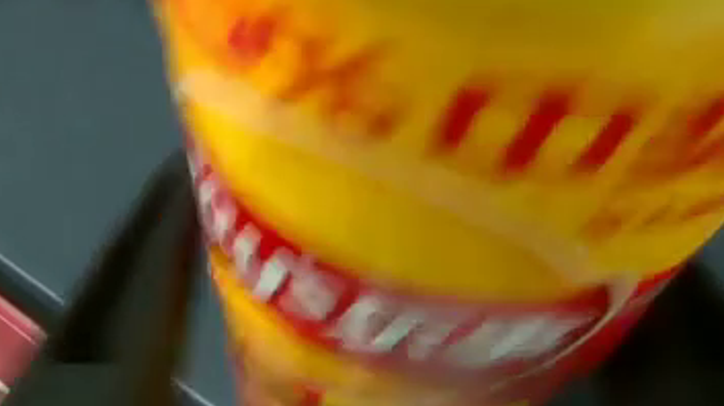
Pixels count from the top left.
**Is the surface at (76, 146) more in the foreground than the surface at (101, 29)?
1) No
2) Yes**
2) Yes

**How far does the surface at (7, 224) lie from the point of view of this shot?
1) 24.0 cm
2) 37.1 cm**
1) 24.0 cm

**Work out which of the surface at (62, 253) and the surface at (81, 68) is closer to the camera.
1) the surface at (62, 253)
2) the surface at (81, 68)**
1) the surface at (62, 253)

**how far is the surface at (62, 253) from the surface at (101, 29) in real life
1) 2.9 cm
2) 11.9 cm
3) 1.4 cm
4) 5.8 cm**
2) 11.9 cm

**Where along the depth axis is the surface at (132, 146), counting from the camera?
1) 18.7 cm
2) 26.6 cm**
2) 26.6 cm

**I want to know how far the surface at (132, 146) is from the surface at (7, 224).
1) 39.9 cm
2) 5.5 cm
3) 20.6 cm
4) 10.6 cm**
2) 5.5 cm

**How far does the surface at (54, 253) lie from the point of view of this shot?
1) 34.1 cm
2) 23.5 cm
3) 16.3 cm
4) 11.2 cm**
2) 23.5 cm

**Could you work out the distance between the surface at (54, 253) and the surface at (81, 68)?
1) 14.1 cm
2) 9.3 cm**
2) 9.3 cm

